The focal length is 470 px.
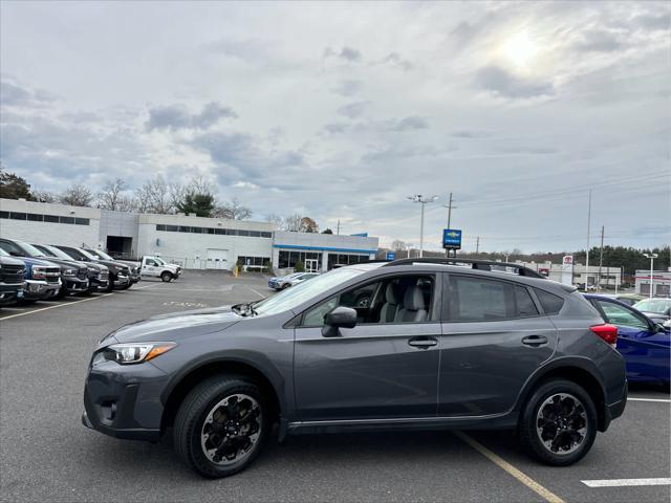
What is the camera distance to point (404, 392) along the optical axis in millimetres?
3697

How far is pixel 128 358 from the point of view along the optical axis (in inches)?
134

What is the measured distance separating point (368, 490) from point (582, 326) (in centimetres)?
236

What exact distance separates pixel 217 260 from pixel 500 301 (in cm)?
6176

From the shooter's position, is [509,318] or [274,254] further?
[274,254]

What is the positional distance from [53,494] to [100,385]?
2.39 feet

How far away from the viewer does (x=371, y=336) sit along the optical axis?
370 cm

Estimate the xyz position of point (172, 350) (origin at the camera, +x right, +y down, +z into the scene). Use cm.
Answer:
(-118, 72, 339)

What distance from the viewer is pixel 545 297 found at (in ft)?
14.0

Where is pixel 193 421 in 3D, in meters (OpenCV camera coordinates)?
(-1.01, 1.21, 3.31)

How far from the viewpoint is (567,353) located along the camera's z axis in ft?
13.1

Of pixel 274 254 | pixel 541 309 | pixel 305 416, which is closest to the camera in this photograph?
pixel 305 416

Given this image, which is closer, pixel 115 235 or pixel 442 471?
pixel 442 471

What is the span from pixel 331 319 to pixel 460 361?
3.80ft

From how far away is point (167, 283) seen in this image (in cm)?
3362

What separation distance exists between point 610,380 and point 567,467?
0.84m

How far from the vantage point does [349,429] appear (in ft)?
11.8

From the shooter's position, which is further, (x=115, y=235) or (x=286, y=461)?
(x=115, y=235)

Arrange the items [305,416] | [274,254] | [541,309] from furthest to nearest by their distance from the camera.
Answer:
1. [274,254]
2. [541,309]
3. [305,416]

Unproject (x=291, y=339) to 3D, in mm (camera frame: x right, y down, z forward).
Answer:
(-332, 669, 3564)

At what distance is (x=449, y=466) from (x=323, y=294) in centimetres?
177

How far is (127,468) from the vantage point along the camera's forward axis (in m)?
3.56

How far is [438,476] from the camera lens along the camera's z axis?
12.0 ft
